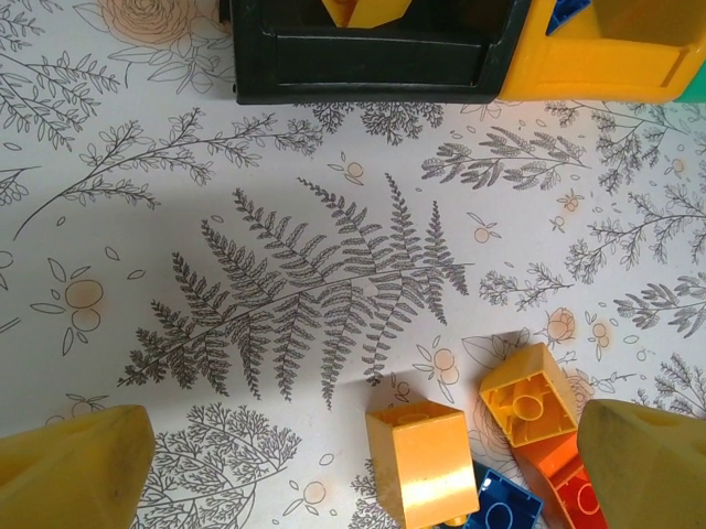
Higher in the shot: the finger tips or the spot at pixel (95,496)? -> The finger tips.
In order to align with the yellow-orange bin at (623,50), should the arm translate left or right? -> Right.
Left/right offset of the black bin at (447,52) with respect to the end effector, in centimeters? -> Right 3.6 centimeters.
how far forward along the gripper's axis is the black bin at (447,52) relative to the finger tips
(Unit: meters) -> Around 0.132 meters.
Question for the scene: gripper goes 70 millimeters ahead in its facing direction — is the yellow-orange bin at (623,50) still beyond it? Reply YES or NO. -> YES.
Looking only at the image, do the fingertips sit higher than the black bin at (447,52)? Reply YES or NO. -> NO.
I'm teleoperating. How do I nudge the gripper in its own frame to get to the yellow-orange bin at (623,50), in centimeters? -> Right 12.9 centimeters, up 7.6 centimeters, forward 16.5 centimeters.
